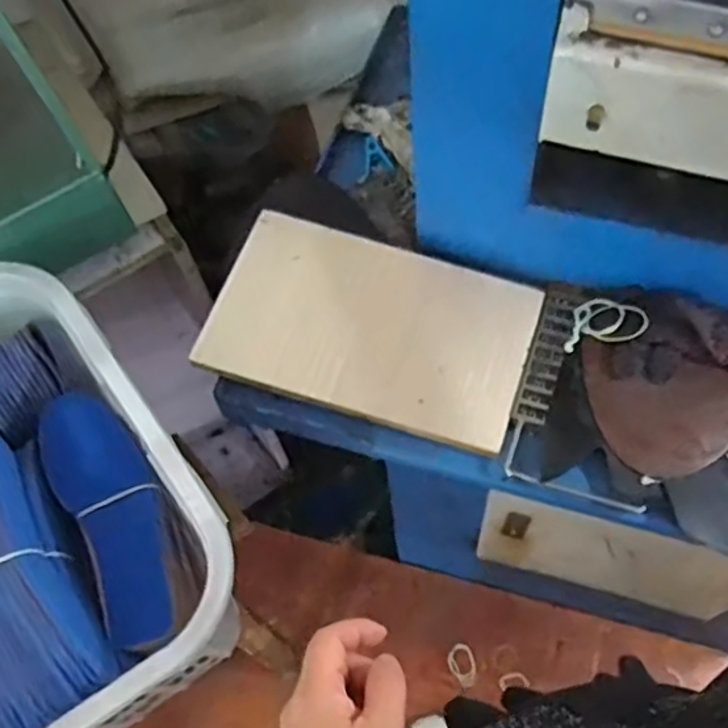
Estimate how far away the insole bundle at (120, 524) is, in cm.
69.8
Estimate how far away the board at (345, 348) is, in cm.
73.5
